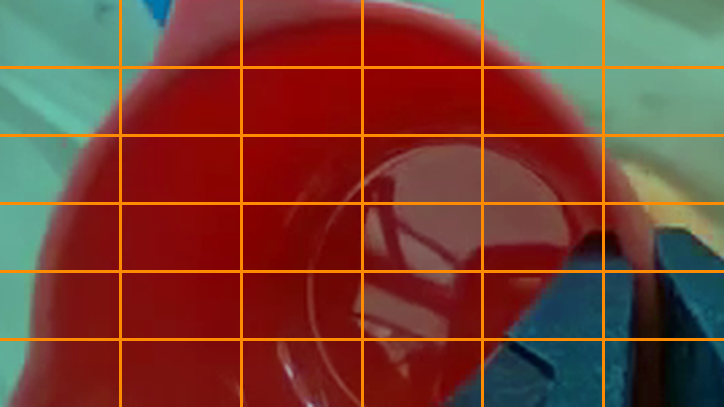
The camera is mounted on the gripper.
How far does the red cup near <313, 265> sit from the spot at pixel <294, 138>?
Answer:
Approx. 24 mm.
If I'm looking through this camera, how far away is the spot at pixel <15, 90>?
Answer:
Approx. 386 mm.
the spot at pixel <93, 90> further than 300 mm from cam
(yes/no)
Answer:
Yes.
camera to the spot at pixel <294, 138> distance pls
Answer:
Approx. 138 mm.
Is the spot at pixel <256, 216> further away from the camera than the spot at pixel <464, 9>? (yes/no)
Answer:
No.
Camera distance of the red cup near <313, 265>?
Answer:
Approx. 151 mm.
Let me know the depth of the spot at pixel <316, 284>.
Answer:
Approx. 151 mm.
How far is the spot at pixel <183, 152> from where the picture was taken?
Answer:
Approx. 131 mm.
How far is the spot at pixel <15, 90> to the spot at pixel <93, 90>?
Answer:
Approx. 45 mm.
